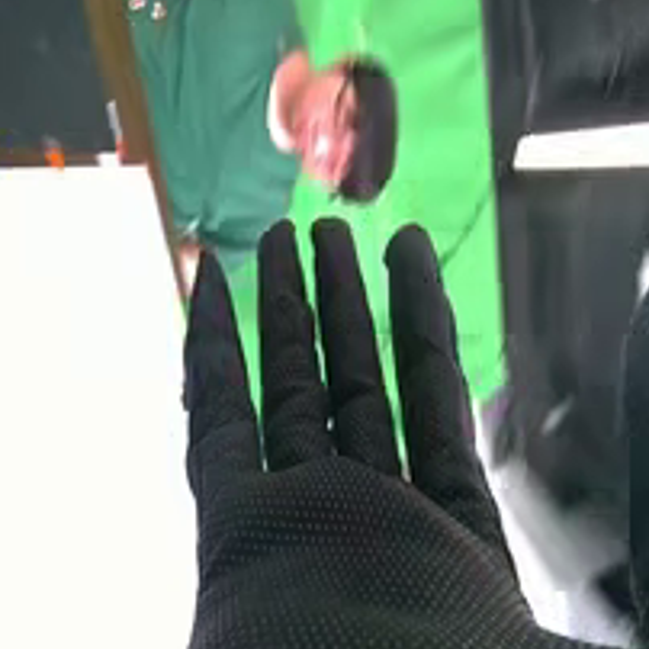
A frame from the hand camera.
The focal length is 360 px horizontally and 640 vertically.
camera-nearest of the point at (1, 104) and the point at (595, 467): The point at (1, 104)
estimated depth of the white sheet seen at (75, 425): 24.3 cm
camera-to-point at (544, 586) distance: 239.9 cm
